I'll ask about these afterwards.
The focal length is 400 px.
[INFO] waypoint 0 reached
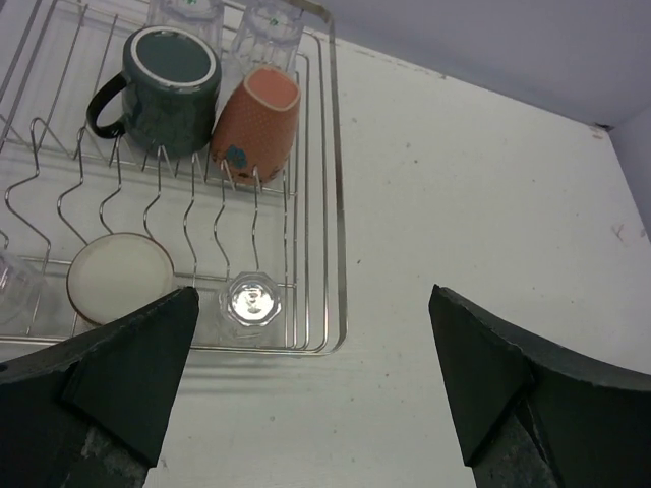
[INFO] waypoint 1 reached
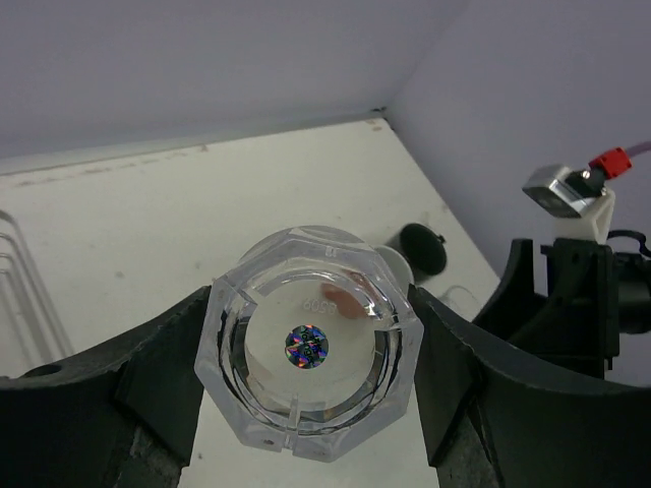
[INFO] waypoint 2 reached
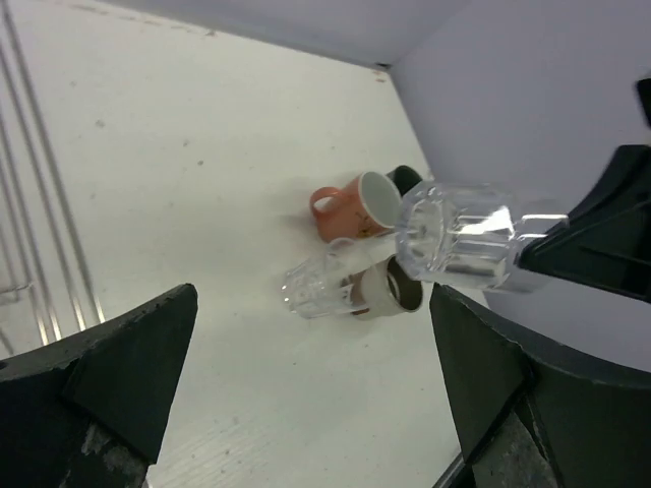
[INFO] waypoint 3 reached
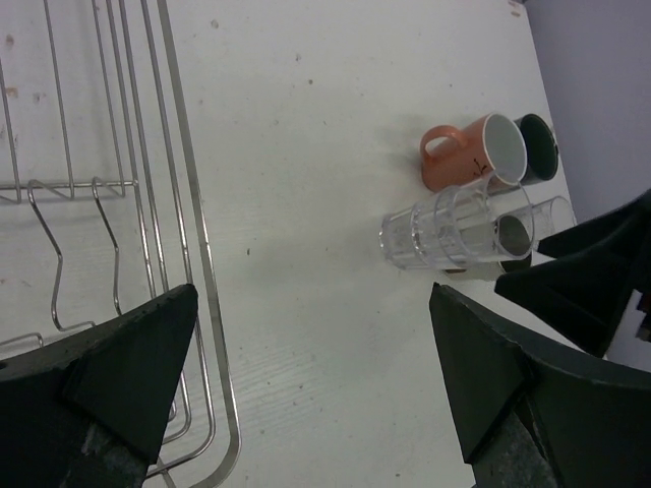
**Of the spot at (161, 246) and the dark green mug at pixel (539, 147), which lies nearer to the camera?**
spot at (161, 246)

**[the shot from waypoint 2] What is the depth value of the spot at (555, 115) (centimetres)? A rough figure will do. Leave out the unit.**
72

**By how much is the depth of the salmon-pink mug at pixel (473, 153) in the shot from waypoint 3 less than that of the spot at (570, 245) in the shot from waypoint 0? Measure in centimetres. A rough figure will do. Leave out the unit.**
24

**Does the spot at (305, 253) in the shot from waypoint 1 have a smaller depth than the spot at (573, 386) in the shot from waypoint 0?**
no

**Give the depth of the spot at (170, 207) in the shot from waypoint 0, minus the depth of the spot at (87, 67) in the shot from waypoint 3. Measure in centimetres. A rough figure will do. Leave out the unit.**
11

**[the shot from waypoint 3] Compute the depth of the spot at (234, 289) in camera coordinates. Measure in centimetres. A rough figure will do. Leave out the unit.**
34

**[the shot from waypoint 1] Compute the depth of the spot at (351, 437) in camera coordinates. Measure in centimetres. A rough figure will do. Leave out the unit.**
11

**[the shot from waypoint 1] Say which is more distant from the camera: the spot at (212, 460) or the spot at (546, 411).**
spot at (212, 460)

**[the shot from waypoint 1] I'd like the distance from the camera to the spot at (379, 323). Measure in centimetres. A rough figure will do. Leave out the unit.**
12

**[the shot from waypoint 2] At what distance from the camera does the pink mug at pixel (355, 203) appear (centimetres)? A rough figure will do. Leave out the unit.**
48

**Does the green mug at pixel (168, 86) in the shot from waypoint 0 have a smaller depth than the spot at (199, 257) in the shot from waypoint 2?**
yes

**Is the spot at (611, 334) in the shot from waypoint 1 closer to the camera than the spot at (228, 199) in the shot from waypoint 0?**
yes

